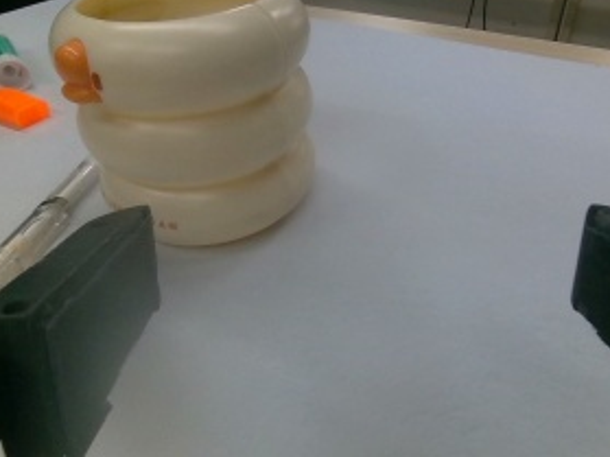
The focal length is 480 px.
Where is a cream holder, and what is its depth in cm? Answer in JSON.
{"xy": [180, 44], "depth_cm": 15.7}
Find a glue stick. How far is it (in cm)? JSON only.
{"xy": [9, 71], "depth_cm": 35.1}
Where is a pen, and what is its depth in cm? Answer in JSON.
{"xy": [18, 252], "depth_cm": 20.3}
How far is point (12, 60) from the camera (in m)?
0.348
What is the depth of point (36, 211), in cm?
22.3
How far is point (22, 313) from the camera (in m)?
0.060
